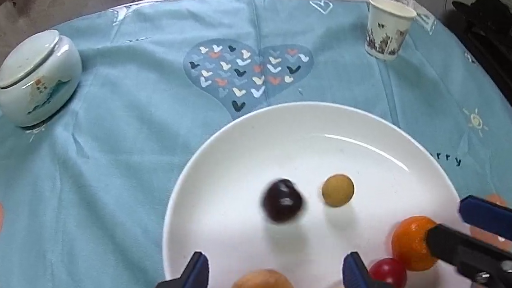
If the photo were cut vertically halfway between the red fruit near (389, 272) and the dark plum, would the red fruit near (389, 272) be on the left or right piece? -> right
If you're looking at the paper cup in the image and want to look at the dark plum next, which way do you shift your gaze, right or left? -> left
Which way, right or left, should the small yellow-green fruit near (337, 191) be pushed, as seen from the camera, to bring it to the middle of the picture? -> left
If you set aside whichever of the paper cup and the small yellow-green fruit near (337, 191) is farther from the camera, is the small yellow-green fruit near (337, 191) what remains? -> yes
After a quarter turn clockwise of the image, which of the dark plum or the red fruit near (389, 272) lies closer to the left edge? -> the red fruit
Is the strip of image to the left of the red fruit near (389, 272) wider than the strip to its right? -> yes
